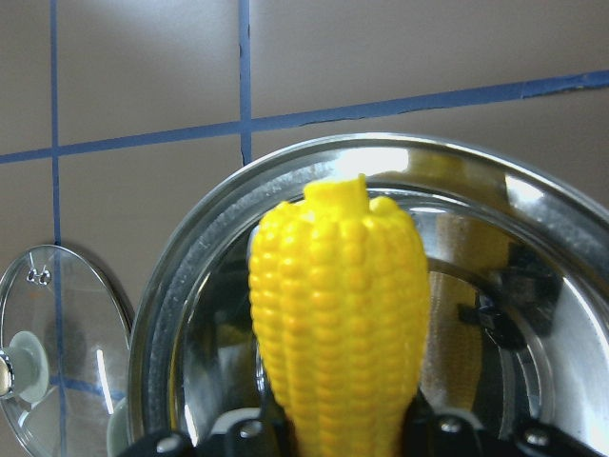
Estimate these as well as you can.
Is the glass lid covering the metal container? No, the glass lid is lying off to the left of the container.
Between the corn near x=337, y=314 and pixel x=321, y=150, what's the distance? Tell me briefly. The actual distance between the corn near x=337, y=314 and pixel x=321, y=150 is close to 0.083 m.
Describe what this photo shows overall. A bright yellow ear of corn, possibly a toy, is held up close to the camera above a large, shiny metal pot or bowl. A round glass lid with a knob lies to the left. The surface below is covered in light tiles separated by blue lines.
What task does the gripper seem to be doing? Moving corn into or out of a metal pot
